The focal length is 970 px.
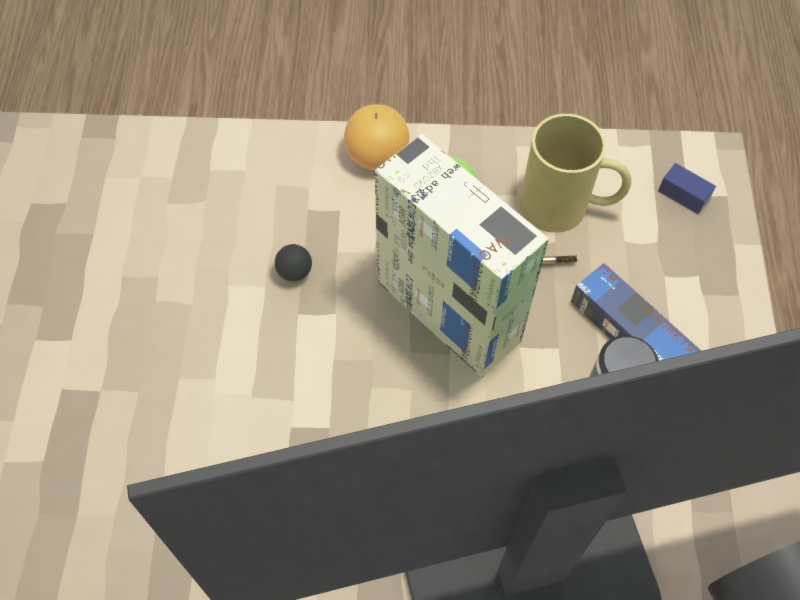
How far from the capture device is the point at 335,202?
1085 mm

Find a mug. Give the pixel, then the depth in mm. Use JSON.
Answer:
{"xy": [561, 189], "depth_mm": 996}

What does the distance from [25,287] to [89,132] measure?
0.210 m

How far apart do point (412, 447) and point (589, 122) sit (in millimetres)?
564

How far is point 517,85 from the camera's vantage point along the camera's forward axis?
7.703 feet

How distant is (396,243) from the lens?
928 mm

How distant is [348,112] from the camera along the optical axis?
230.5cm

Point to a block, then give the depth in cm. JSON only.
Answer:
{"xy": [686, 188], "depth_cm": 106.4}

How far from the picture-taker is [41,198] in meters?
1.085

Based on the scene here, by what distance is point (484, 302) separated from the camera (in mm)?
861

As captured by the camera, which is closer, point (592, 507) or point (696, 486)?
point (592, 507)

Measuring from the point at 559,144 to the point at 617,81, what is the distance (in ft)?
4.613

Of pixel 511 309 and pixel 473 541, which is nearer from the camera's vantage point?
pixel 473 541

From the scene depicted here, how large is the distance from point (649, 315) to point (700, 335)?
7.2 centimetres

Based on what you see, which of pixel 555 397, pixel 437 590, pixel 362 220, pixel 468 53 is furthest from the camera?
pixel 468 53

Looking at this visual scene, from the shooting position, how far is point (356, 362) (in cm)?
99.2

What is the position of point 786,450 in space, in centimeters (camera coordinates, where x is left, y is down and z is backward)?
(-30.7, 11.9, -76.8)

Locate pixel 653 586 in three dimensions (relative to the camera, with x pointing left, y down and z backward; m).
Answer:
(-0.230, 0.260, -0.877)

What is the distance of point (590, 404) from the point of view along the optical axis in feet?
1.806
